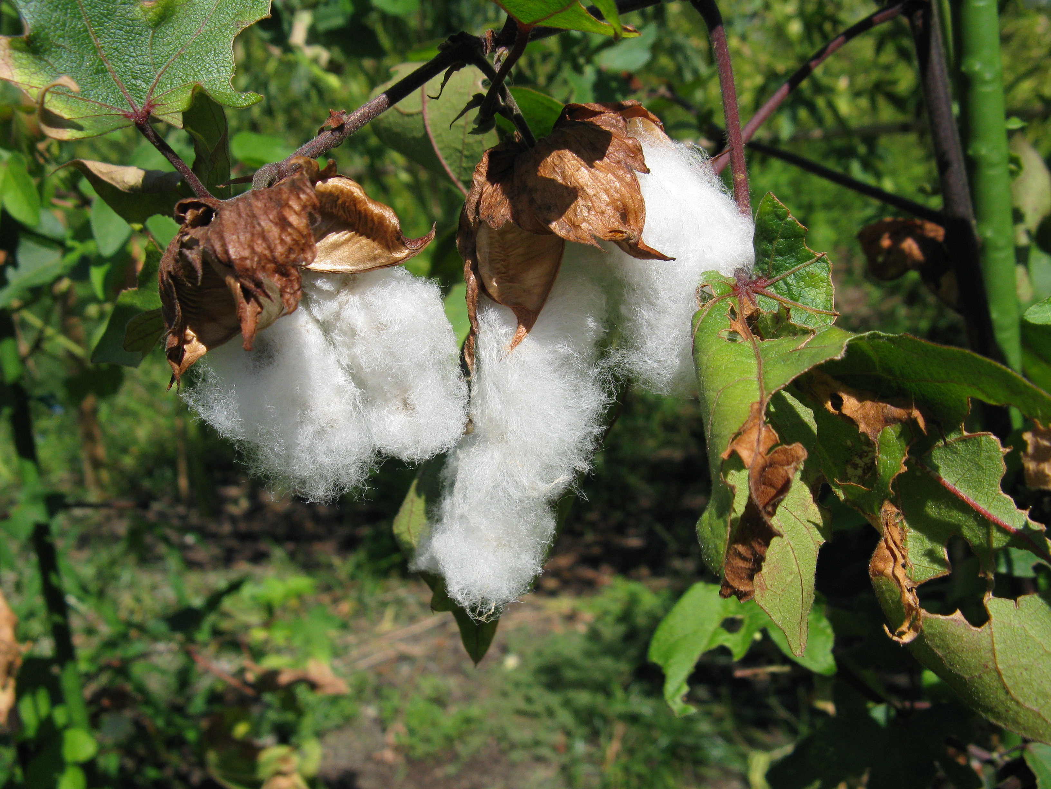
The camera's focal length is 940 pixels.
The distance from the green leaf near column 412, row 540 to the cotton seed hairs near column 558, row 317 is 6.9 centimeters.
Side to side, the width of the cotton seed hairs near column 558, row 317 is about 4.7 centimeters.
The estimated depth of the green leaf near column 412, row 540 from the camera is 22.4 centimeters.
